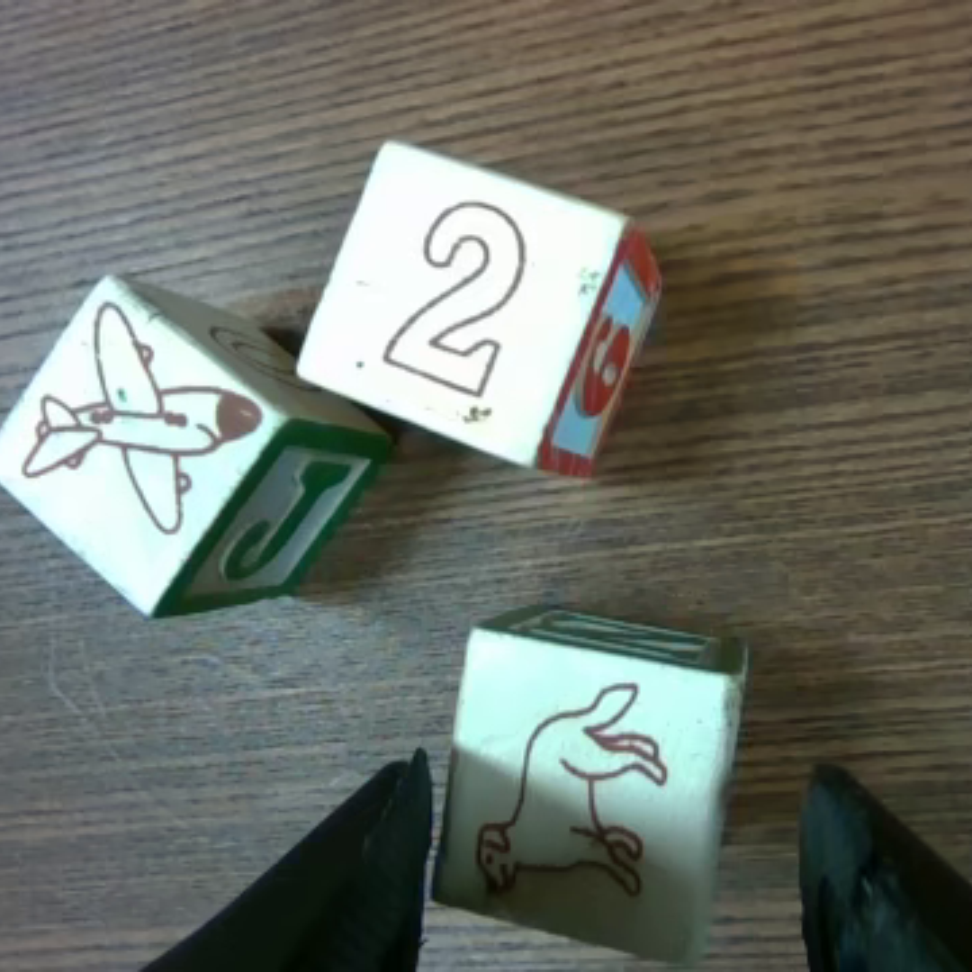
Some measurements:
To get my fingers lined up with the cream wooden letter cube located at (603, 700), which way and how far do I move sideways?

left 0.1 centimeters

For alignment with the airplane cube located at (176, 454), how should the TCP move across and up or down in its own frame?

left 5.0 centimeters, up 3.3 centimeters

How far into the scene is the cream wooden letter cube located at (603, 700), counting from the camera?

8.9 centimeters

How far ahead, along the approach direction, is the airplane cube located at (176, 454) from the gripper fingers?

2.0 centimeters

